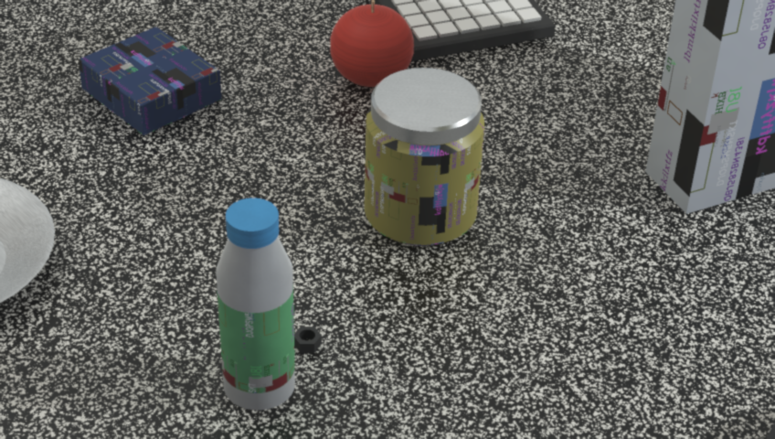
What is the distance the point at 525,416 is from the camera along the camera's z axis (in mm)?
892

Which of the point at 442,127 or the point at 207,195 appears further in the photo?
the point at 207,195

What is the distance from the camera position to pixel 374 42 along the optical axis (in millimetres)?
1124

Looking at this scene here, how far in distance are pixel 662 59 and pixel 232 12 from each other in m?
0.370

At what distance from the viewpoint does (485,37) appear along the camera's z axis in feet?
3.959

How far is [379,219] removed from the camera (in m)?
1.009

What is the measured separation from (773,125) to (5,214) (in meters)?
0.549

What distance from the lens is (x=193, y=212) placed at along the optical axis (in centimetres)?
103.7

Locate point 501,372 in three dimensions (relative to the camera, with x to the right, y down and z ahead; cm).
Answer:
(7.3, 9.8, 92.1)

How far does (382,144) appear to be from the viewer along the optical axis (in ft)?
3.174

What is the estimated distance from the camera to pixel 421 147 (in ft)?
3.145

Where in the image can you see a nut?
(307, 335)

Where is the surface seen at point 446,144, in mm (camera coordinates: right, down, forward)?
(39, -50, 961)

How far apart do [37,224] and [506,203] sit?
1.097 feet

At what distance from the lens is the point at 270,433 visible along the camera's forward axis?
87.5 cm

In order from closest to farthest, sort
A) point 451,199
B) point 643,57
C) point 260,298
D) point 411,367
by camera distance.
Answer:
1. point 260,298
2. point 411,367
3. point 451,199
4. point 643,57

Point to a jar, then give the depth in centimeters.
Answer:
(423, 156), 95.8 centimeters

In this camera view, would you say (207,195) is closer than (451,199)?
No

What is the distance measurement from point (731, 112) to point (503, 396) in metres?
0.269
